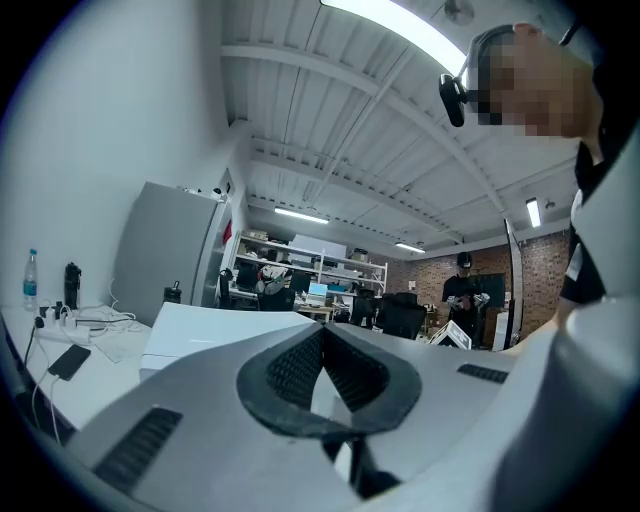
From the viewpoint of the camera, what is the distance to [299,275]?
10.010 feet

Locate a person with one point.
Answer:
(462, 290)

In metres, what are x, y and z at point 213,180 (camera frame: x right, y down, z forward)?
(-1.078, -0.716, 1.251)

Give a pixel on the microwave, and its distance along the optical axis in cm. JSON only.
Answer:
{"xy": [215, 329], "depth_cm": 25.7}

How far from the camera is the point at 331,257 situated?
3.712 m

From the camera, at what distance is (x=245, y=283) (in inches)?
112.99

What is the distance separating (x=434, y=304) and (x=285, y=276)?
4.630 m

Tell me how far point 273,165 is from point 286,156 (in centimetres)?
26.5

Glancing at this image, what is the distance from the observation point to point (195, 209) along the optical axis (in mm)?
674

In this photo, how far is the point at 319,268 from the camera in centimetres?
357.4

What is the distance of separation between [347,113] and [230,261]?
3262 millimetres

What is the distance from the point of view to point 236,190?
6.096 ft

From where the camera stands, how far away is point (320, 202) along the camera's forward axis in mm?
3374

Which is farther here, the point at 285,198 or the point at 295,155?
the point at 285,198

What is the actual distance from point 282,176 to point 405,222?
9.925ft

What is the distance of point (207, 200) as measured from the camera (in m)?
0.710

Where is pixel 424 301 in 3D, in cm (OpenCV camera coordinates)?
(329.4, 159.1, 416.0)

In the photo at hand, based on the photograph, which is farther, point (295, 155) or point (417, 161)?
point (295, 155)
